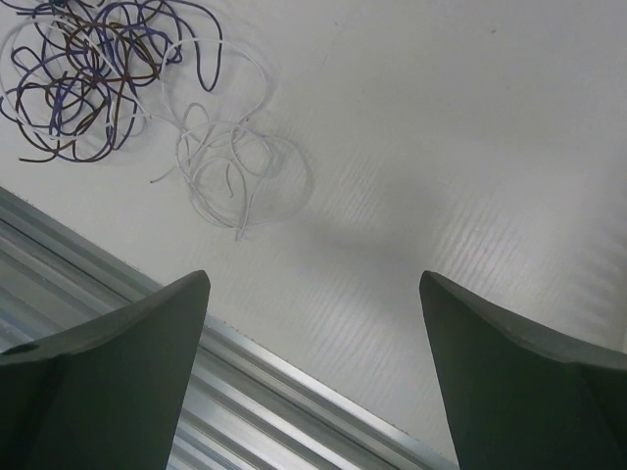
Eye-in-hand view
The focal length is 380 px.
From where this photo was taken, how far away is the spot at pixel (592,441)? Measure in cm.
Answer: approx. 6.0cm
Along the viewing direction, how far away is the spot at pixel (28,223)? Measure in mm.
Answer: approx. 315mm
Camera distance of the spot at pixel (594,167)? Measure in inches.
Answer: approx. 9.0in
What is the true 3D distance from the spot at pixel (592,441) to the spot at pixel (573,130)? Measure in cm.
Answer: approx. 22.5cm
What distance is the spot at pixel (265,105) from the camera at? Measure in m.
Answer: approx. 0.265m
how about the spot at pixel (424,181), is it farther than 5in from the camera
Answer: yes
